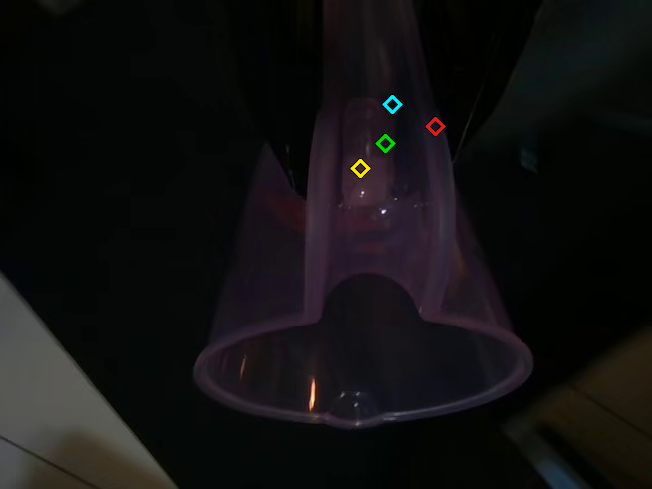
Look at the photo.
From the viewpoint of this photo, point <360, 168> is 7.7 centimeters away.
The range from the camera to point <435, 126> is 7.4 centimeters.
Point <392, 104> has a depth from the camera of 7.6 centimeters.
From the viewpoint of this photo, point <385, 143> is 7.6 centimeters away.
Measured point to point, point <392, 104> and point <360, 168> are 1.3 centimeters apart.
